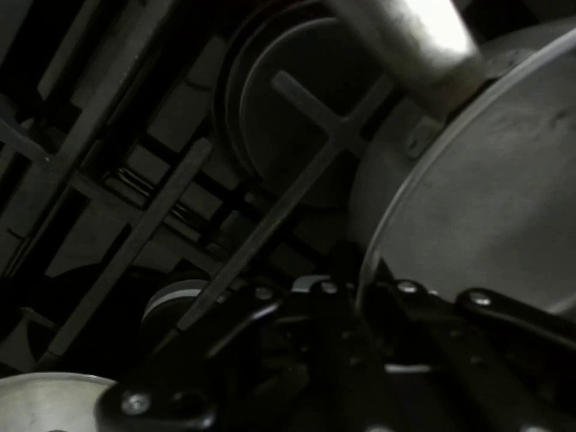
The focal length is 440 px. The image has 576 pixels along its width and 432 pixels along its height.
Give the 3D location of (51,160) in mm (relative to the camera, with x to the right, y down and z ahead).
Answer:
(-117, -28, 214)

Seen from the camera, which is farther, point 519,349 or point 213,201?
point 213,201

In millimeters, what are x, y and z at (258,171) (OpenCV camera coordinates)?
(-17, -25, 252)

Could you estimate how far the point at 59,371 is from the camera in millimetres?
255

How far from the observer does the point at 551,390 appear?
106 millimetres

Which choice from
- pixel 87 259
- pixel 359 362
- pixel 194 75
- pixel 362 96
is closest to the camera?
pixel 359 362

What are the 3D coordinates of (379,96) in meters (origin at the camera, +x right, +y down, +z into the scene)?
(0.043, -0.056, 0.209)

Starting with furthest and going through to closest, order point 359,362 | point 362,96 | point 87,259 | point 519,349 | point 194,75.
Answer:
point 87,259 → point 194,75 → point 362,96 → point 519,349 → point 359,362

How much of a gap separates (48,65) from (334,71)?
0.489 feet

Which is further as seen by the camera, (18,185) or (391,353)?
(18,185)

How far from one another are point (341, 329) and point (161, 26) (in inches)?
6.32

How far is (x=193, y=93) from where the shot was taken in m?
0.242

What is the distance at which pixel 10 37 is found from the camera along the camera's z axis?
7.60 inches

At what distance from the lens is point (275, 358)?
123 mm

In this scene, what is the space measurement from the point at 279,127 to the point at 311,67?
0.116 ft

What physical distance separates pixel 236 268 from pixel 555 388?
0.163m

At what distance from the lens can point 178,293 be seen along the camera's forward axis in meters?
0.287

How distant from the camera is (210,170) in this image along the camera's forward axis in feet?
0.850

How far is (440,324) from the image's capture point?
0.337ft

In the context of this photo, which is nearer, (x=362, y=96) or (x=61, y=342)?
(x=362, y=96)

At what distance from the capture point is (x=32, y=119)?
23.4 centimetres

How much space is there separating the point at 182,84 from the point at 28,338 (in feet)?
0.689
